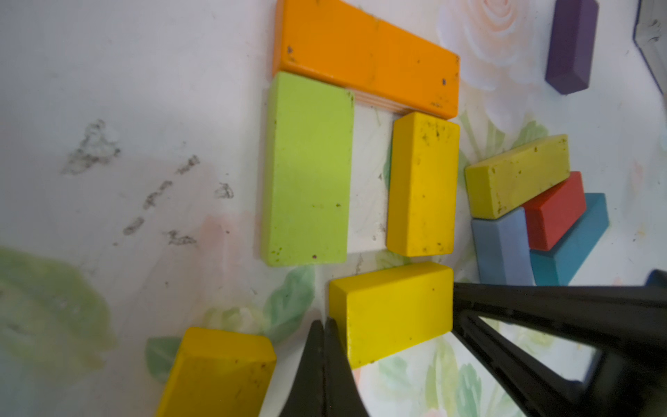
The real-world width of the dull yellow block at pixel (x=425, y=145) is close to 3.2 cm.
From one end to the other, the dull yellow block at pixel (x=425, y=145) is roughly 5.9 cm.
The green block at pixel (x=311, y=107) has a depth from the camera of 8.1 cm.
